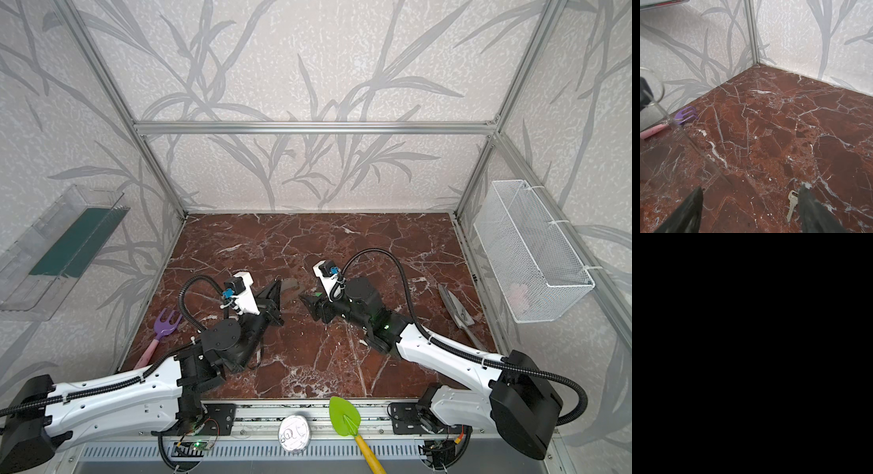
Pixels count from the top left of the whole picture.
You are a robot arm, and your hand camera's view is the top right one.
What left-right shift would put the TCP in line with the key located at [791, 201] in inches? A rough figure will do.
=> 4 inches right
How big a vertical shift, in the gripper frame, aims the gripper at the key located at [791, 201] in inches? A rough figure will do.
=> 7 inches down
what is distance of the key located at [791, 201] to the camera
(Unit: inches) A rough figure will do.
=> 11 inches
